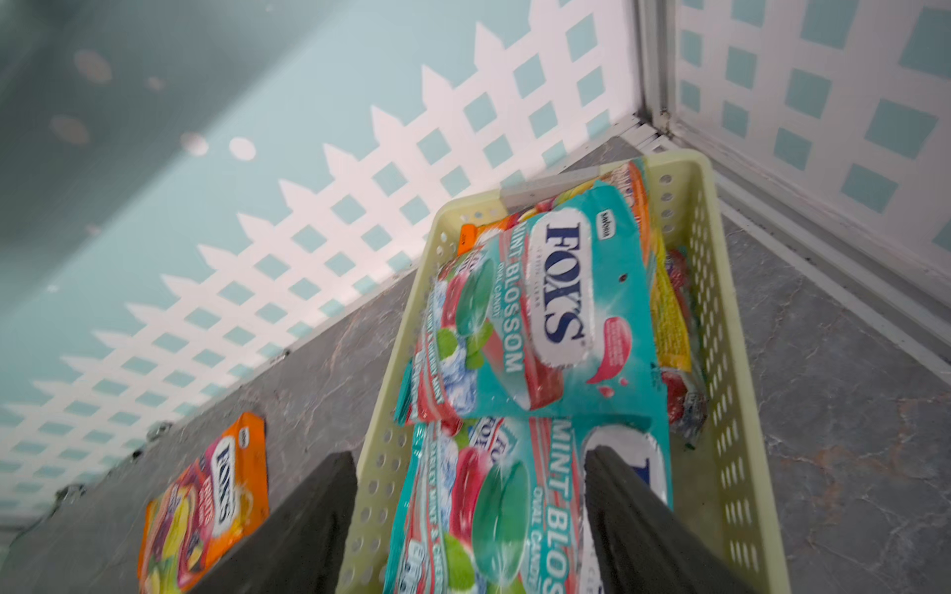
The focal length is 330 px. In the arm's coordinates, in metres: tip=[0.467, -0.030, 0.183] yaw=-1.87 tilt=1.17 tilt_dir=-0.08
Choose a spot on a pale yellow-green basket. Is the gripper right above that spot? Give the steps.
Pale yellow-green basket: pixel (681, 199)
Going straight down, the gripper lands at: (550, 511)
Gap right in the image: about 0.113 m
Gap up in the image: about 0.176 m
Image right, in the arm's axes = (cos(yaw), sin(yaw)) = (cos(-1.87), sin(-1.87)) = (-0.295, -0.956)
Image up, in the arm's axes = (-sin(yaw), cos(yaw)) = (0.956, -0.295)
Move = gap right * image right + gap up * image up = 0.113 * (-0.295, -0.956) + 0.176 * (0.956, -0.295) = (0.135, -0.160) m
Goal = tip + move = (0.467, -0.030) + (0.135, -0.160) = (0.602, -0.190) m
Distance to move = sqrt(0.135^2 + (-0.160)^2) = 0.209 m
Lined up (within 0.02 m)? 0.209 >= 0.02, so no
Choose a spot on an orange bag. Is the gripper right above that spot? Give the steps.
Orange bag: pixel (209, 510)
Going straight down, the gripper lands at: (550, 511)
Gap right in the image: about -0.386 m
Gap up in the image: about 0.020 m
Image right, in the arm's axes = (cos(yaw), sin(yaw)) = (cos(-1.87), sin(-1.87)) = (-0.295, -0.956)
Image up, in the arm's axes = (-sin(yaw), cos(yaw)) = (0.956, -0.295)
Move = gap right * image right + gap up * image up = -0.386 * (-0.295, -0.956) + 0.020 * (0.956, -0.295) = (0.133, 0.363) m
Goal = tip + move = (0.467, -0.030) + (0.133, 0.363) = (0.600, 0.333) m
Distance to move = sqrt(0.133^2 + 0.363^2) = 0.387 m
Lined up (within 0.02 m)? 0.387 >= 0.02, so no
